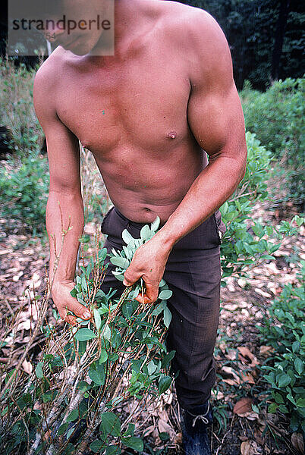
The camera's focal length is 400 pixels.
Would the dark trousers at 185,301 be more than 3ft from the camera in this shot?
Answer:
Yes
Would the surface at 81,73 be more than 2ft from the camera in this shot?
Answer:
Yes
Would the surface at 200,238 be more than 10ft from the camera in this shot?
Answer:
No
